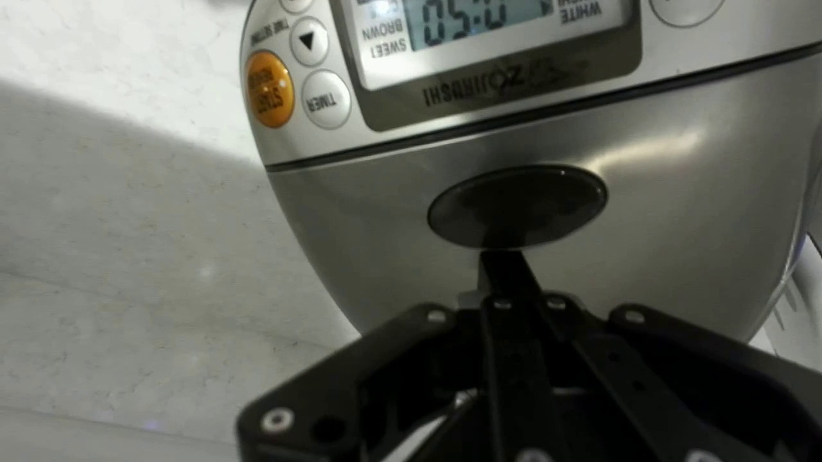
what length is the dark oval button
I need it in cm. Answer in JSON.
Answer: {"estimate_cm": 5.9}
